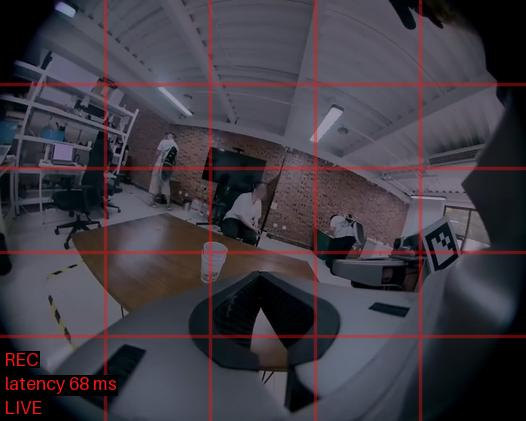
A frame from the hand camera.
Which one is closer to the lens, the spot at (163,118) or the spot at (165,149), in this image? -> spot at (165,149)
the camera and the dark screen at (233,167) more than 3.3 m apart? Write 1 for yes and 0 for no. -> 0
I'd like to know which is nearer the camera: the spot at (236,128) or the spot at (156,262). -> spot at (156,262)
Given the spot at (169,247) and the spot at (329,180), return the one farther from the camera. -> spot at (329,180)
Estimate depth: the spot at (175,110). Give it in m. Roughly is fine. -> 2.7
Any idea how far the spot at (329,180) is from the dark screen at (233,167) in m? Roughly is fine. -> 2.5
